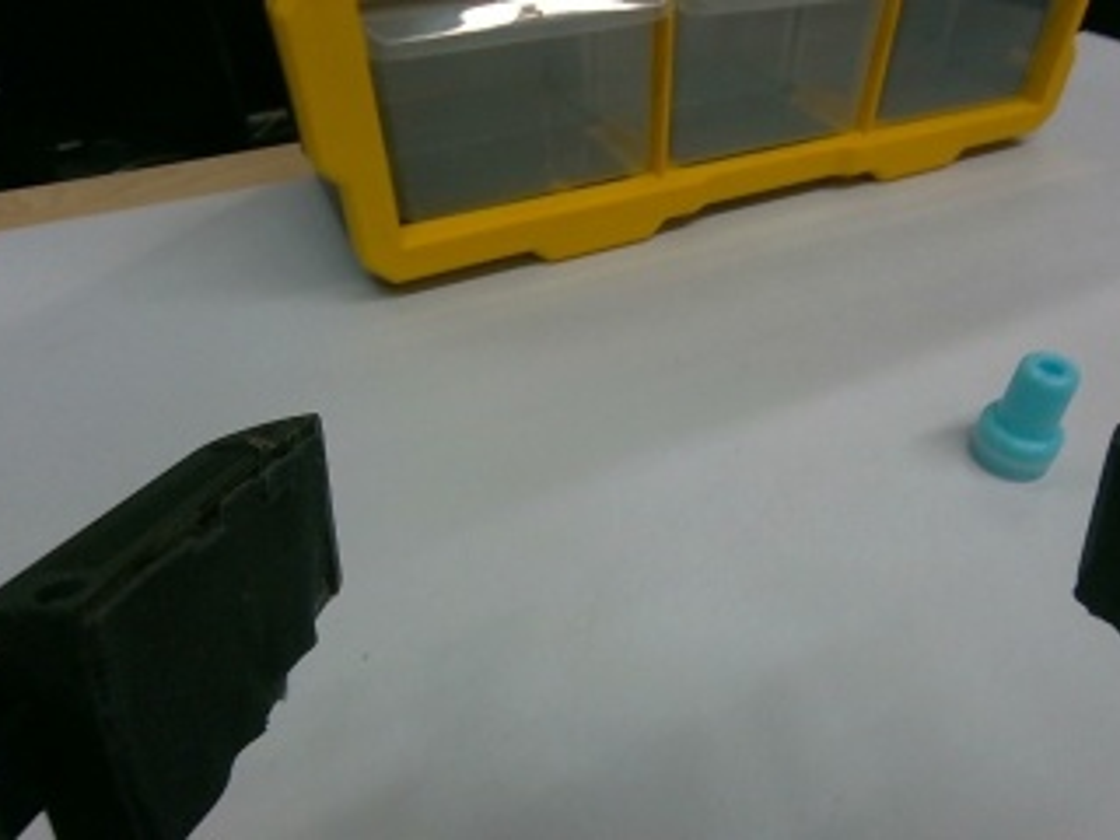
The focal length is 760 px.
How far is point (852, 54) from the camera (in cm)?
35.5
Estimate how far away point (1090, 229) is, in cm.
37.0
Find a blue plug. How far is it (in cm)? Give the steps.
Pixel: (1016, 435)
Edges: (998, 475), (1059, 353)
Apparent size = √((1059 - 998)² + (475 - 353)²) = 136 px
Real size ≈ 4.2 cm
Distance from the camera = focal length · real size / apparent size = 760 · 4.2 / 136 = 23.5 cm
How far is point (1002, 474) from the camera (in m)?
0.243
